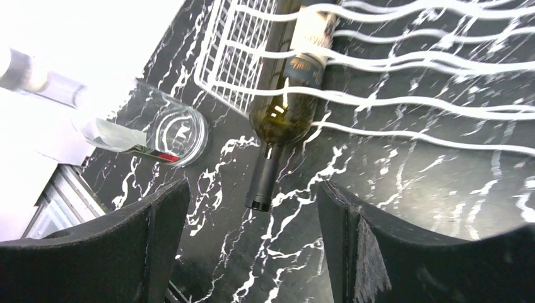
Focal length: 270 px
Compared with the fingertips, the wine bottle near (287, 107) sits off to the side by 31 millimeters to the right.
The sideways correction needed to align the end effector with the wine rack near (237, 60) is 28 millimeters to the left.
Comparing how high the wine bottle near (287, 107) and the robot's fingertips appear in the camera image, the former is higher.
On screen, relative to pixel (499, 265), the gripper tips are higher.
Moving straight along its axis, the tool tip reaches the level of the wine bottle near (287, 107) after 145 millimeters.
